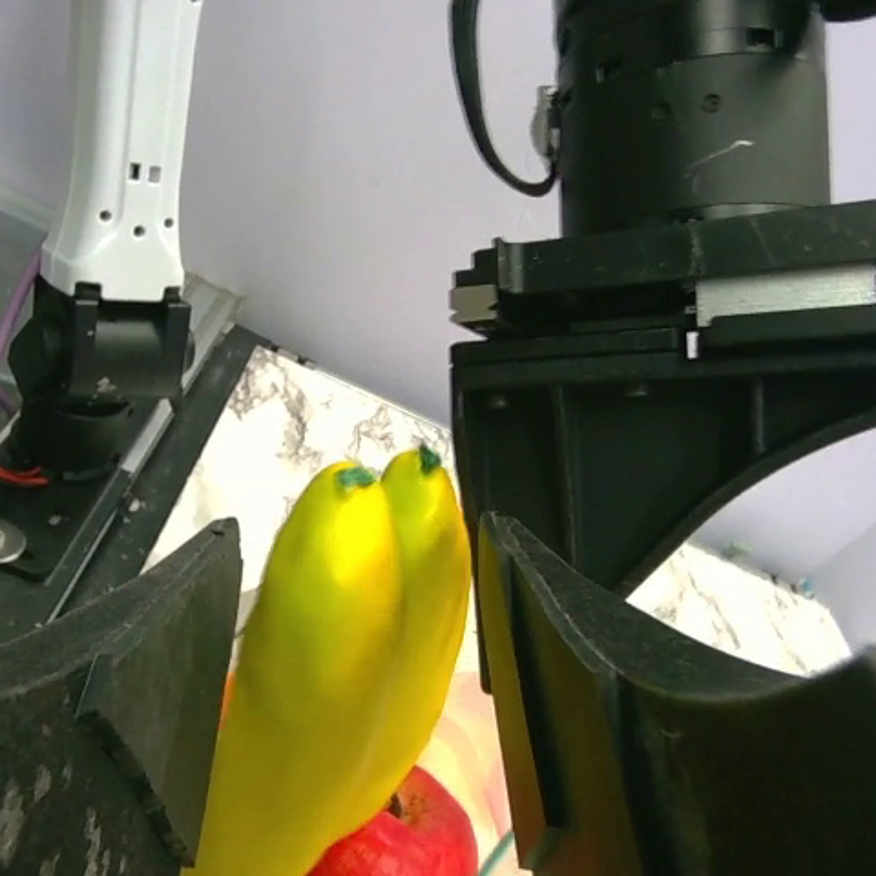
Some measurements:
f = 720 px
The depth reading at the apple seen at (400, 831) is 0.24 m.
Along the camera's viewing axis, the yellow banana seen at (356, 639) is 0.13 m out.
